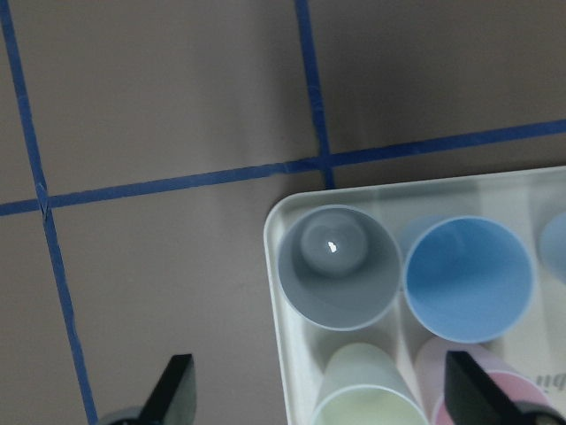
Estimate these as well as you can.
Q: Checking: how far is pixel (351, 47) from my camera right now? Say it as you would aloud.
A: three hundred eleven millimetres
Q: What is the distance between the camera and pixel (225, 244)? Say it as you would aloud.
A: three hundred thirty-two millimetres
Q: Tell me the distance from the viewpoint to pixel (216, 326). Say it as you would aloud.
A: three hundred thirty-nine millimetres
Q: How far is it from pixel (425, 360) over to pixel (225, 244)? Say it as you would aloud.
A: one hundred seventy-five millimetres
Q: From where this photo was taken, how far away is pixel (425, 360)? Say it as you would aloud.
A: two hundred ninety-eight millimetres
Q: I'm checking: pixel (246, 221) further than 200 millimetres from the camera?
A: yes
